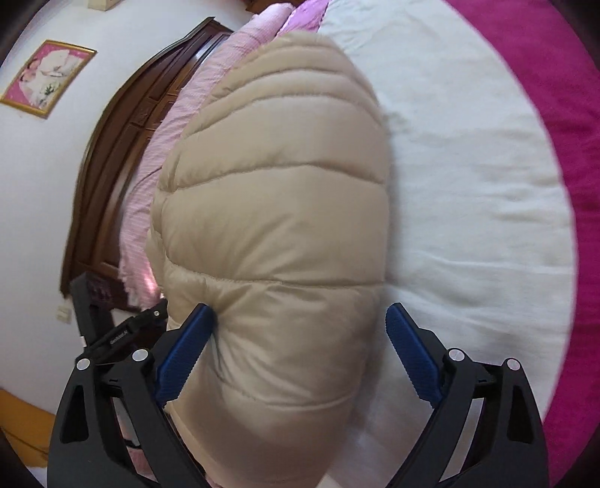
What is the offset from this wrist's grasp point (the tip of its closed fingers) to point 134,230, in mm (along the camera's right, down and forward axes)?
(-510, -83, 454)

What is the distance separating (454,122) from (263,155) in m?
0.120

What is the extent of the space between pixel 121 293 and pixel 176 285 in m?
1.107

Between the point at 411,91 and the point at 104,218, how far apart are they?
1241 millimetres

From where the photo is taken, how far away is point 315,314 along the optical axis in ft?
0.282

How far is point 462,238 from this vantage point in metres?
0.091

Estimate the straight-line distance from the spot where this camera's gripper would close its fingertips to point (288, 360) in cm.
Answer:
4.6

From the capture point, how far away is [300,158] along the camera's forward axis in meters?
0.094

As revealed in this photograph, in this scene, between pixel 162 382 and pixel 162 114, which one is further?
pixel 162 114

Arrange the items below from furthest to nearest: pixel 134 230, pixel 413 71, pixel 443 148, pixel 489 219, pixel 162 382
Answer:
pixel 134 230 > pixel 413 71 > pixel 443 148 > pixel 489 219 > pixel 162 382

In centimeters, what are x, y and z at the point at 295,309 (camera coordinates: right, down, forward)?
(-0.1, 2.4, 8.6)

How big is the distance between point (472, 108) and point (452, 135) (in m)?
0.027

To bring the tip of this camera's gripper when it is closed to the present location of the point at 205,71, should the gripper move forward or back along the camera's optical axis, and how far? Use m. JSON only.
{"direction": "forward", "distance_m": 0.552}

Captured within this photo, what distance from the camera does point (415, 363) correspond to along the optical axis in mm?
69

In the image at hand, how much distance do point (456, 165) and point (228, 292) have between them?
0.447ft

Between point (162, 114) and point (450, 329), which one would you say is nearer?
point (450, 329)

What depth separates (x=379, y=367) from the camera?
102 mm

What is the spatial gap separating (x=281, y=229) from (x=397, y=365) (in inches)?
3.34

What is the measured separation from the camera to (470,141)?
9.6 cm

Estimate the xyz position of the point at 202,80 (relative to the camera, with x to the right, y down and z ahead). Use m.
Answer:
(-0.370, -0.638, 0.668)

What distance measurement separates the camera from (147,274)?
57.5 centimetres

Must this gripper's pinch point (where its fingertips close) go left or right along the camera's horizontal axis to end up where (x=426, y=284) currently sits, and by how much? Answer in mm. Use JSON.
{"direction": "right", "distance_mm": 61}

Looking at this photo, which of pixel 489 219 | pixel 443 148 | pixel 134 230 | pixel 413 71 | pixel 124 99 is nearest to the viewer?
pixel 489 219

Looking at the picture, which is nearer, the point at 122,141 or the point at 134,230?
the point at 134,230

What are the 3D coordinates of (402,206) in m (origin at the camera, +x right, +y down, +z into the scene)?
(0.060, -0.023, 0.124)

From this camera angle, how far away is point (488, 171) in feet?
0.277

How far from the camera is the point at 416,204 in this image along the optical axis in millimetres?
117
